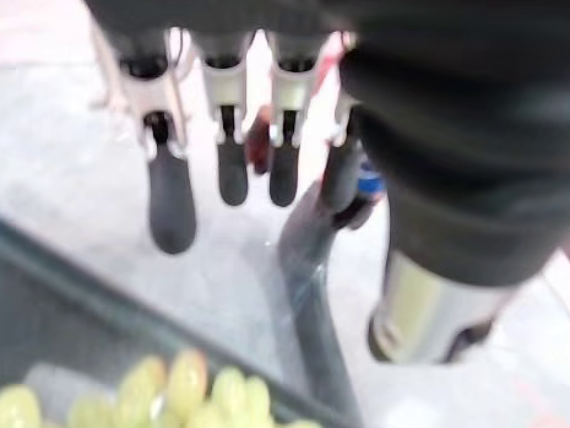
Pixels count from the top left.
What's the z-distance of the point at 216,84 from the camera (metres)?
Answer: I'd estimate 0.128 m.
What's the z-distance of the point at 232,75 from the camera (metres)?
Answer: I'd estimate 0.125 m.
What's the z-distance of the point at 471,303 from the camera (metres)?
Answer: I'd estimate 0.077 m.
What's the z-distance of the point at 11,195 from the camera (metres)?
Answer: I'd estimate 0.319 m.
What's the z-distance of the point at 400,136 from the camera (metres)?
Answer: I'd estimate 0.064 m.
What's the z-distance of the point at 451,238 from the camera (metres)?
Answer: I'd estimate 0.066 m.
